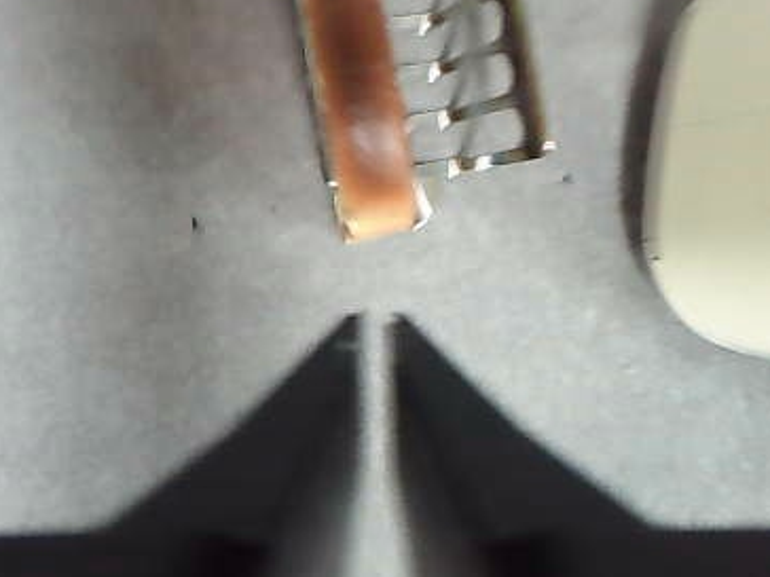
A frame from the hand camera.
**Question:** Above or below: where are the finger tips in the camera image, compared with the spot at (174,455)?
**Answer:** In the camera image, the finger tips are above the spot at (174,455).

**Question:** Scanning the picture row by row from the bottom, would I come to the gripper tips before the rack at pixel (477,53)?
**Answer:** Yes.

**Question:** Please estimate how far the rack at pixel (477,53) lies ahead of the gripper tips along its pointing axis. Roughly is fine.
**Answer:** About 0.25 meters, forward only.

